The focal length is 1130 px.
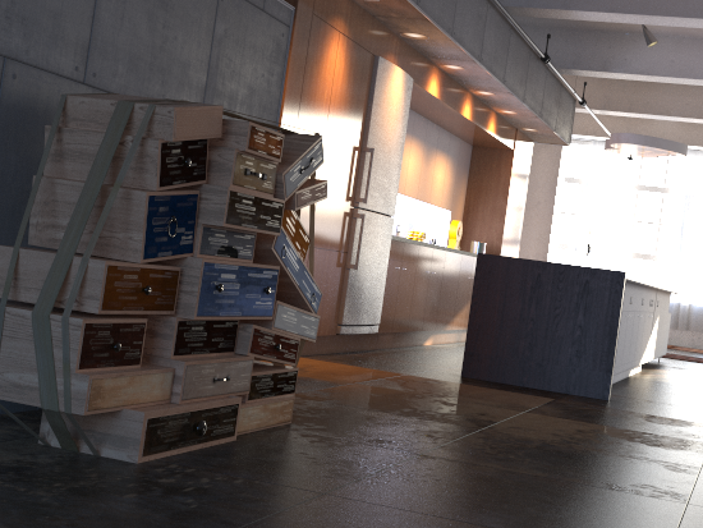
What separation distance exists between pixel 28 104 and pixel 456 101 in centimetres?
760

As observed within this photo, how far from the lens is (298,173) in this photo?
483cm

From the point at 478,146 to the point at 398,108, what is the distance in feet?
16.0

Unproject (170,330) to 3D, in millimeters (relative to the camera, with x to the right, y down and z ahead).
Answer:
(-660, 243, 4212)

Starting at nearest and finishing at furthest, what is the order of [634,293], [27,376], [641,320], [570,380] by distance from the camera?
[27,376], [570,380], [634,293], [641,320]

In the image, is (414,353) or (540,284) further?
(414,353)

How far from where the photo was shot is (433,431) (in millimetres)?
5492

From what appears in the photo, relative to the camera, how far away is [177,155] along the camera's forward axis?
4076 millimetres

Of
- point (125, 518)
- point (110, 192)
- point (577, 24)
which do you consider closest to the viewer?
point (125, 518)

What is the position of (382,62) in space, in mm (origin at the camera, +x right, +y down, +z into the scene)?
(255, -1644, 9187)

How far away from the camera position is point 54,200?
4.06 metres

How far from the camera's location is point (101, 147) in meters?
3.95

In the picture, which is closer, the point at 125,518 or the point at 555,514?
the point at 125,518

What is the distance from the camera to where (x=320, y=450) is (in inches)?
179

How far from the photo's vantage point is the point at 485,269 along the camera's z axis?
8650 millimetres

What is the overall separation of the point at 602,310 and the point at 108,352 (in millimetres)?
5231

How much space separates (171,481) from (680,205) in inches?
752

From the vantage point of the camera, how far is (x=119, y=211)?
156 inches

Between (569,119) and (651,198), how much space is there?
749 cm

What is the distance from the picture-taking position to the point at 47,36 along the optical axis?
4408 mm

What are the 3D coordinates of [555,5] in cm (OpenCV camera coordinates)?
(199, -252, 1090)

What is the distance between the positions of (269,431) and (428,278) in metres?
6.65

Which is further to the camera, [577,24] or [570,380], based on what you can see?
[577,24]
